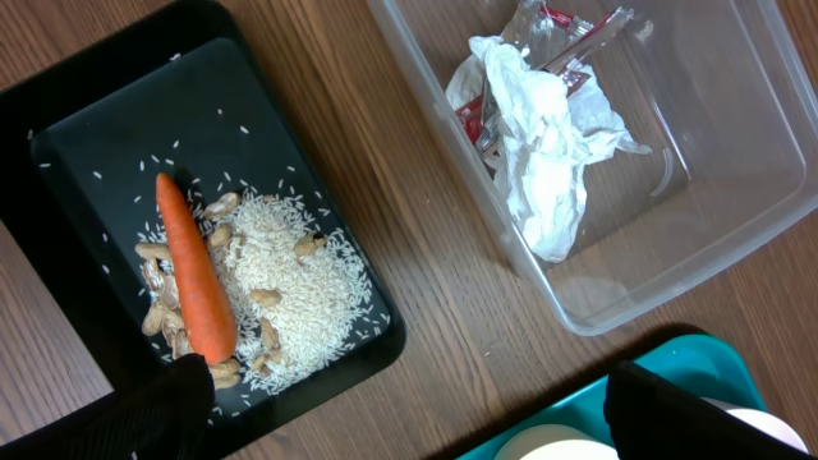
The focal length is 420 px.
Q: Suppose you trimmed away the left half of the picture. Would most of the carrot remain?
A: No
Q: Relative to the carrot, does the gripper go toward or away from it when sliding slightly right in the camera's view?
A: Away from
